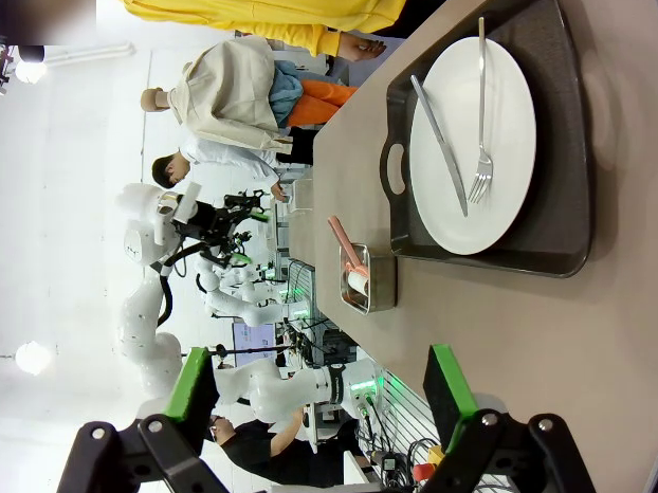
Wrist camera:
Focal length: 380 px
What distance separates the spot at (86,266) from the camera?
128.4 in
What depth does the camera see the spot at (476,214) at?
16.4 in
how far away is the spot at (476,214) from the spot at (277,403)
33.4 in
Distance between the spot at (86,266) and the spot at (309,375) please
125.4 in
